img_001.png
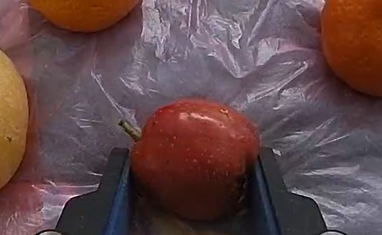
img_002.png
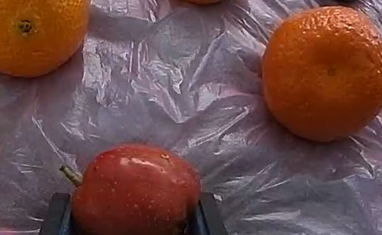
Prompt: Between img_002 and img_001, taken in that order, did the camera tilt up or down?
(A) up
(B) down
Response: (B)

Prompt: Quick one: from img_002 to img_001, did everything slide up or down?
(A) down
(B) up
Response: (B)

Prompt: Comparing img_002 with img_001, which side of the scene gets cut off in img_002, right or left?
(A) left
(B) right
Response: (A)

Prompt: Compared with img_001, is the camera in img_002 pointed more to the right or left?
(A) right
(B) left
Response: (A)

